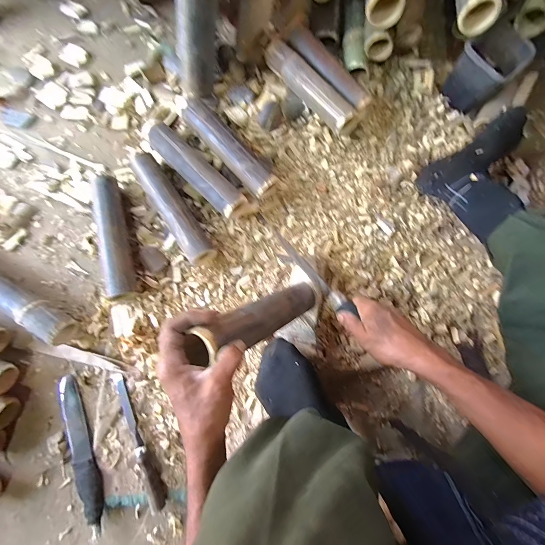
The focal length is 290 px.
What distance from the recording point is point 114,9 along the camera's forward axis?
2.421 ft

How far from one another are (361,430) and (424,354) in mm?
268

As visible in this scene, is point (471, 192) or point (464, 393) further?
point (471, 192)

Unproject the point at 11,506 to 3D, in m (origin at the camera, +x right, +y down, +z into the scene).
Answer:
(-0.467, 0.419, 0.521)

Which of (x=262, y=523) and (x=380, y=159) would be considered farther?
(x=380, y=159)

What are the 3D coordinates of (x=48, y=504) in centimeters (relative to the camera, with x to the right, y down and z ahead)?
(-40.5, 42.0, 52.7)

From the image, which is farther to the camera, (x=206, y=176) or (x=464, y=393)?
(x=206, y=176)

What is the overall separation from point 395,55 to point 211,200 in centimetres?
54.2

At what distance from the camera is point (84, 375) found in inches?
22.38

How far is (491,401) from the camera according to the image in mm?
329

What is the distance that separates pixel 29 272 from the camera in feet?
2.00

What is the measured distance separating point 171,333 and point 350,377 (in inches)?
15.05

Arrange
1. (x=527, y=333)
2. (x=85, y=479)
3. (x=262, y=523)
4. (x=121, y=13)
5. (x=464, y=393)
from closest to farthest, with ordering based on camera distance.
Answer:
(x=262, y=523), (x=464, y=393), (x=527, y=333), (x=85, y=479), (x=121, y=13)

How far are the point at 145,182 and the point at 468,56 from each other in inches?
27.31

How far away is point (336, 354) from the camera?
57.1cm

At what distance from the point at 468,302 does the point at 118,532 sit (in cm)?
78.1

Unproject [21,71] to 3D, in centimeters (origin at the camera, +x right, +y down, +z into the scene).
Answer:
(-60.5, -48.6, 70.3)

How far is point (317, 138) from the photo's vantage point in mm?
657

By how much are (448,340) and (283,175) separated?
0.48 metres

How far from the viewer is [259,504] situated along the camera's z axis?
183 mm

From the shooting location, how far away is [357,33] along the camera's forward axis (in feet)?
2.09

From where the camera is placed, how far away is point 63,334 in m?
0.54

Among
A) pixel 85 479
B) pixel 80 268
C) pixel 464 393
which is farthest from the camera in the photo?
pixel 80 268
